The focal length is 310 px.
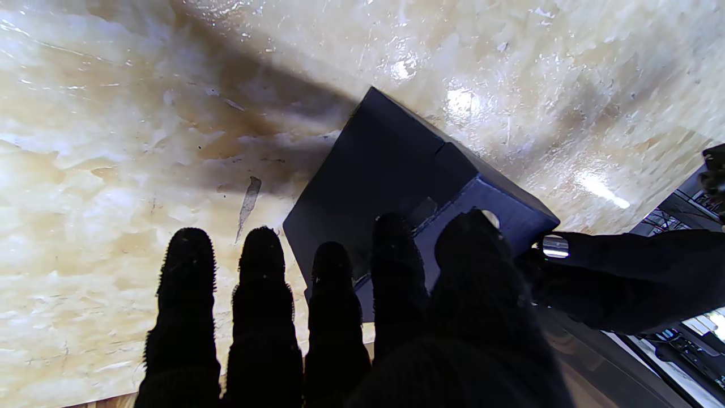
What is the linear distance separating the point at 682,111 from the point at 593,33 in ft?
1.02

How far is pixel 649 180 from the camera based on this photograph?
563 mm

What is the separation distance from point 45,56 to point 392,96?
183 millimetres

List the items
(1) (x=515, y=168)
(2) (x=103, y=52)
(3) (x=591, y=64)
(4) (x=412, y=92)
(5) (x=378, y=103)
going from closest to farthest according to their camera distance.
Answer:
(2) (x=103, y=52) < (5) (x=378, y=103) < (4) (x=412, y=92) < (3) (x=591, y=64) < (1) (x=515, y=168)

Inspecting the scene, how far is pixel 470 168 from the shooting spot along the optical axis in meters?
0.14

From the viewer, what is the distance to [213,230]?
23.0 cm

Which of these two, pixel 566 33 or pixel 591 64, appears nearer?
pixel 566 33

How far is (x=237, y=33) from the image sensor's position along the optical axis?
6.10 inches

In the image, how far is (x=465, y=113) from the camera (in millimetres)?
256

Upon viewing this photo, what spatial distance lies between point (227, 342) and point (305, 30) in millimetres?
292

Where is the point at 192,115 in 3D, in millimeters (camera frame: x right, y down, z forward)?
(-86, -48, 171)

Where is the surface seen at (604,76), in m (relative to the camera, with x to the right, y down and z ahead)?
(0.252, -0.124, 0.301)

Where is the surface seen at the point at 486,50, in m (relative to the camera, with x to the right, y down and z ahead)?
(0.100, -0.110, 0.223)

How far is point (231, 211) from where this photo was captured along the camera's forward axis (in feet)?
0.74

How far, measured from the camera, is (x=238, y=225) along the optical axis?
0.24 metres

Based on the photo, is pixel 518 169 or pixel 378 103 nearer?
pixel 378 103

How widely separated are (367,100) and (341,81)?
0.072 ft

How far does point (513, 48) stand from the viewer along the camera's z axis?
0.23 meters

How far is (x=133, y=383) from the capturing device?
0.32m

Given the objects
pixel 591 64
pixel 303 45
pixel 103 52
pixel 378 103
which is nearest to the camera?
pixel 103 52

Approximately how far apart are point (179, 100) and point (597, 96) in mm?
386

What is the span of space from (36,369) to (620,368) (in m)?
1.01

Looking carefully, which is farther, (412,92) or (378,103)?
(412,92)
